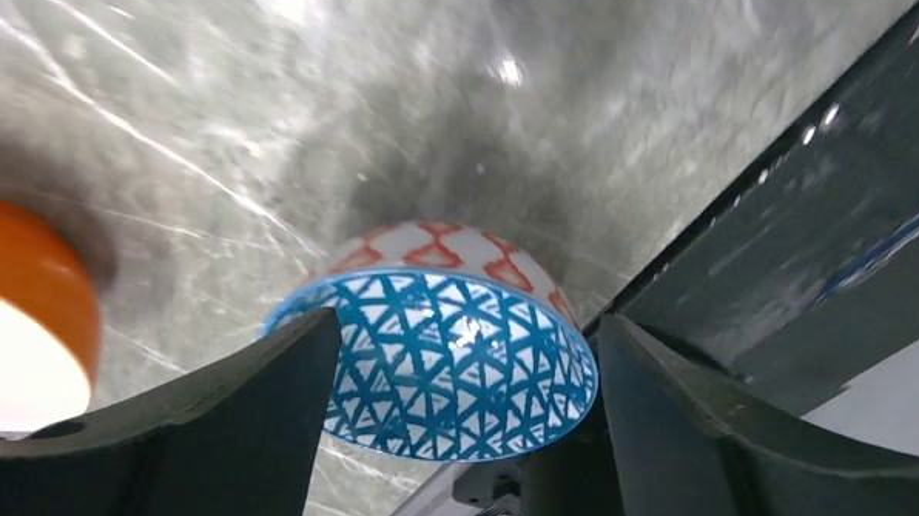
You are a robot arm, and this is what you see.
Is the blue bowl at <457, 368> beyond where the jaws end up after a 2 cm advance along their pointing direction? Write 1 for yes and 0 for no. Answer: 1
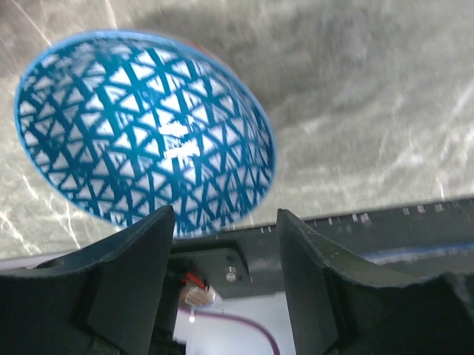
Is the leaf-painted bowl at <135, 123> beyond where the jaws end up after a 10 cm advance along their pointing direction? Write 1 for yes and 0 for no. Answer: 0
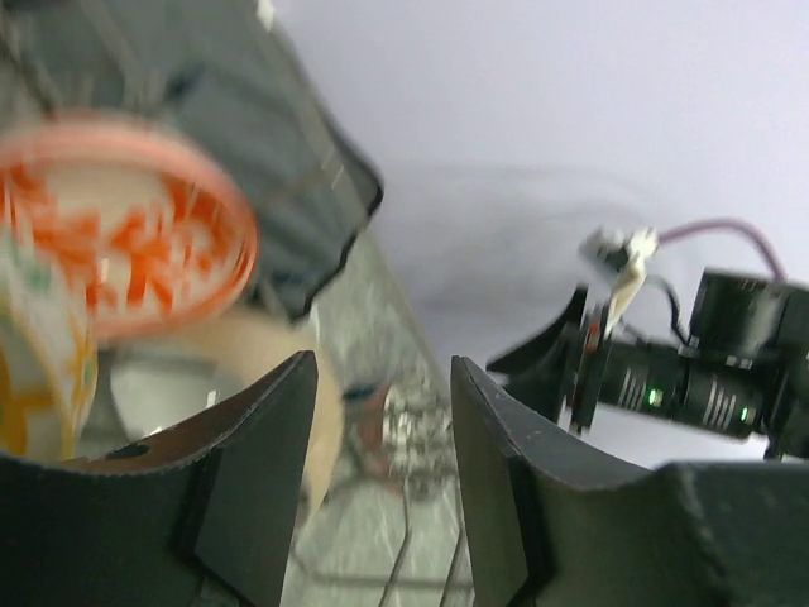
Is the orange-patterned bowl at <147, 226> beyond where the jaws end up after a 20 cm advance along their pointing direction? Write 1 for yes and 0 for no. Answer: 0
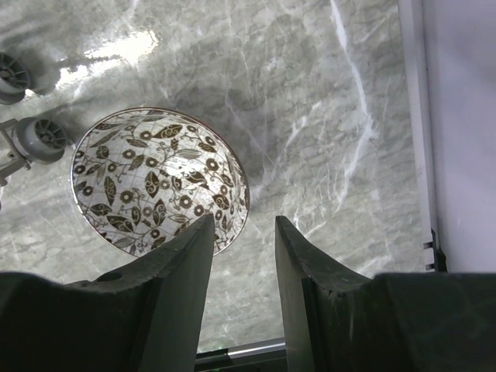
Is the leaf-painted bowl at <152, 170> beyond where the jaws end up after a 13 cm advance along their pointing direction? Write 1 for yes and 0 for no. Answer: 0
